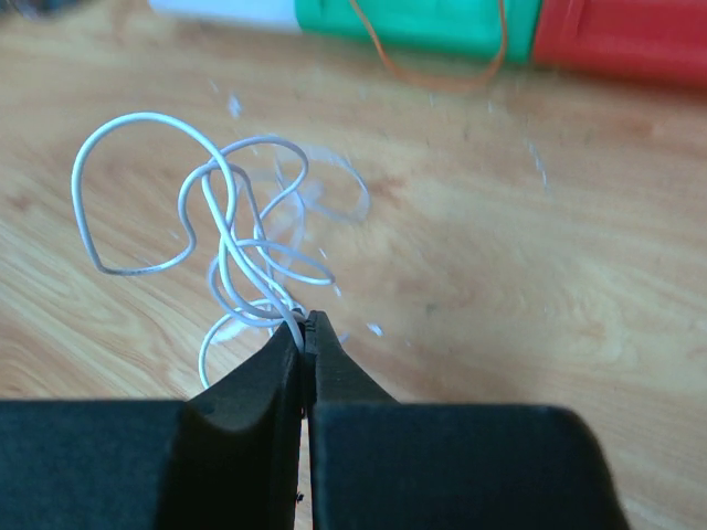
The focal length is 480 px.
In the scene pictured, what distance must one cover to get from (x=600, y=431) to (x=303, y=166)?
0.180 metres

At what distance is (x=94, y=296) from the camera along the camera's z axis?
270 mm

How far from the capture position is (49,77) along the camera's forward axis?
1.188 ft

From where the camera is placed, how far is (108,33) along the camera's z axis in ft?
1.166

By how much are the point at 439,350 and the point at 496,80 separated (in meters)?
0.135

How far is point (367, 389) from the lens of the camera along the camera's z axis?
8.6 centimetres

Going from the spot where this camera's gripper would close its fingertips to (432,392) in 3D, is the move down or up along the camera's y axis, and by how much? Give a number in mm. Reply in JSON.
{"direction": "down", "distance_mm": 33}

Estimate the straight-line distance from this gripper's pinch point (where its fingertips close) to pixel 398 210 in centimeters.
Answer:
9.7

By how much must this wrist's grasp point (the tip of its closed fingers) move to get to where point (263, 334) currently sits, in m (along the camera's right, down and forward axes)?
(-0.030, 0.015, 0.079)

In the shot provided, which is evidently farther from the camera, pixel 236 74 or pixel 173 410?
pixel 236 74

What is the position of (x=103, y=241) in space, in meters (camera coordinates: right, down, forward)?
(-0.154, -0.015, 0.283)

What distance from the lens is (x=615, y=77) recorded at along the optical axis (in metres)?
0.216

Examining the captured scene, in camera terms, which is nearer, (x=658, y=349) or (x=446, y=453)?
(x=446, y=453)

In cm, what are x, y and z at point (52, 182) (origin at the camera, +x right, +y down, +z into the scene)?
(-21.1, -5.8, 31.8)

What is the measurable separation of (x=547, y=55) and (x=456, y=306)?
0.360ft

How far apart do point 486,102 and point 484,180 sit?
0.140 feet

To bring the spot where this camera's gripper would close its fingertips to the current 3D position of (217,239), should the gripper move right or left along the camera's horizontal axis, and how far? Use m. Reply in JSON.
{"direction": "left", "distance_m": 0.061}

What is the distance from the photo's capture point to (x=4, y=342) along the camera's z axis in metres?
0.281

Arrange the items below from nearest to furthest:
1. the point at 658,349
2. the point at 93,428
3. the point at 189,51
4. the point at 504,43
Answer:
1. the point at 93,428
2. the point at 658,349
3. the point at 504,43
4. the point at 189,51

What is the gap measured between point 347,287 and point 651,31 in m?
0.153

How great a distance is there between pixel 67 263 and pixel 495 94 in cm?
26.6

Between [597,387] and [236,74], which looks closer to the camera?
[597,387]

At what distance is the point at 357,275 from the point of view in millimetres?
223

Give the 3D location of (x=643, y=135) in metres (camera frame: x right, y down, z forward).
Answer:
(0.121, -0.054, 0.203)

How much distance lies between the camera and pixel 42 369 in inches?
10.42

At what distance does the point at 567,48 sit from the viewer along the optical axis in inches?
7.50

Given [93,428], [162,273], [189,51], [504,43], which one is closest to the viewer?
[93,428]
